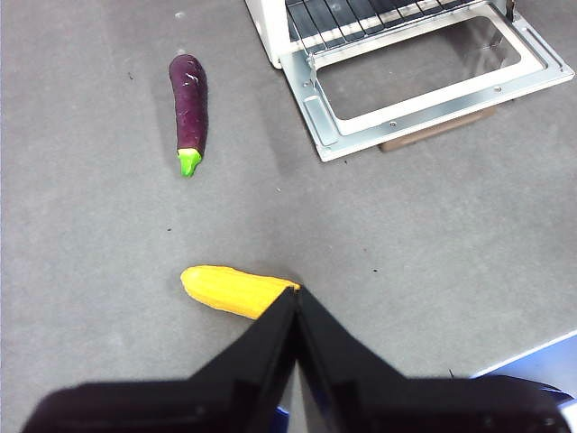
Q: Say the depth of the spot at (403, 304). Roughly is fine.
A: 0.41m.
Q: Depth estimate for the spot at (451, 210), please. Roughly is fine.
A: 0.44m.
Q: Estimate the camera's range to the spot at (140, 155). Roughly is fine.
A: 0.52m.
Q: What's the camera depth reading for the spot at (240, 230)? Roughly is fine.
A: 0.46m.
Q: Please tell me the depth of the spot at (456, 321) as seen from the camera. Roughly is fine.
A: 0.40m.
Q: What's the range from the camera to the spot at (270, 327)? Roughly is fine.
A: 0.10m.
